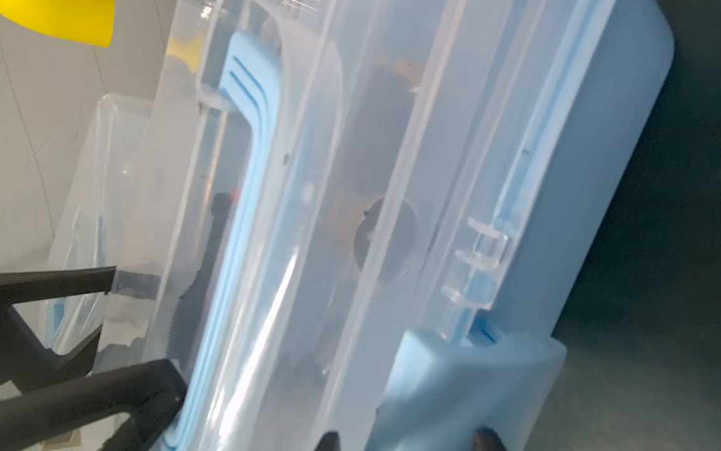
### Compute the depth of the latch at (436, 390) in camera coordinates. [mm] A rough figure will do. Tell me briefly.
94 mm from the camera.

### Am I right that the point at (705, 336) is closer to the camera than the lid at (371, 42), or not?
No.

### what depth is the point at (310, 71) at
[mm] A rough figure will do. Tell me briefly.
Approximately 100 mm.

